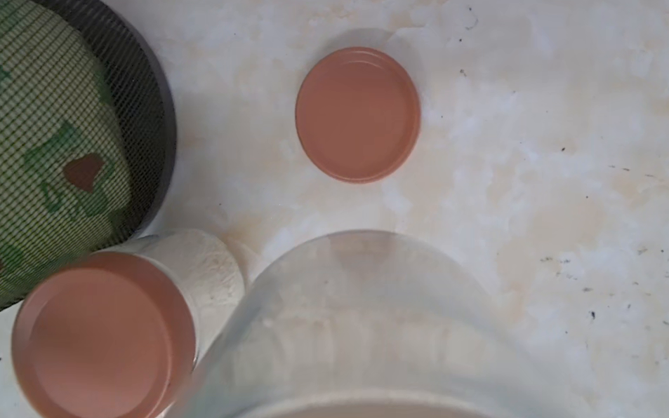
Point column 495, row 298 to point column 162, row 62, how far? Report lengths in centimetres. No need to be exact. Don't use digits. twenty-seven centimetres
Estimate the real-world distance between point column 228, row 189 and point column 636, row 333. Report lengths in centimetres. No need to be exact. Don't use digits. thirty centimetres
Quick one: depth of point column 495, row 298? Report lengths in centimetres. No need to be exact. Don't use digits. thirty-two centimetres
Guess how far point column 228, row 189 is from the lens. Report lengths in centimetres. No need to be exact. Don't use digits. thirty-four centimetres
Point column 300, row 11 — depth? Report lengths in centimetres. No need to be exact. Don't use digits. thirty-two centimetres
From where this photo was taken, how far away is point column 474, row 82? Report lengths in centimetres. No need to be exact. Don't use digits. thirty-one centimetres
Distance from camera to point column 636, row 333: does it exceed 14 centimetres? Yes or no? yes
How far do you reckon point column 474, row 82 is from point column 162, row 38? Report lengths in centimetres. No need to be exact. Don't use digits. twenty-one centimetres
